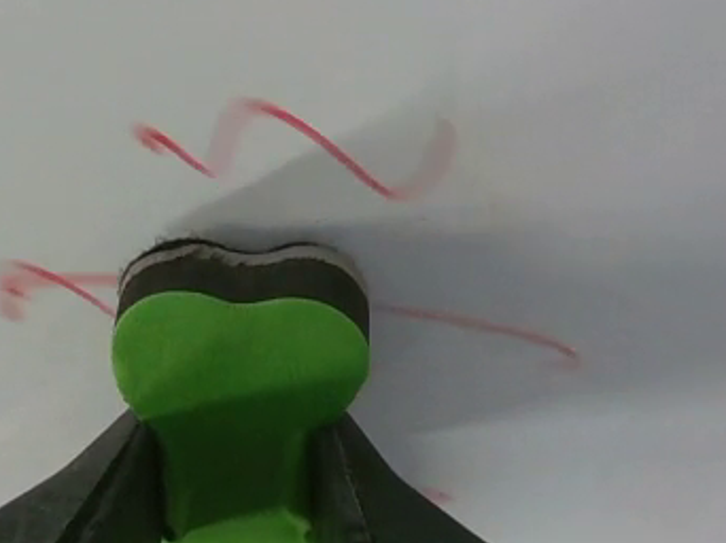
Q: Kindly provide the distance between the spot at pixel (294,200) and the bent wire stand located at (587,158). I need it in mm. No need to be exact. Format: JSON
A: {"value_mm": null}
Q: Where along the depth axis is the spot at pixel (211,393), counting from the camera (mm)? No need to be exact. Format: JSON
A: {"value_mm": 116}
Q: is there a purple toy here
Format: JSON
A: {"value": false}
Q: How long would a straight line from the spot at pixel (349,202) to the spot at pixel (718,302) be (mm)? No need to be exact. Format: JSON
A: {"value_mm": 56}
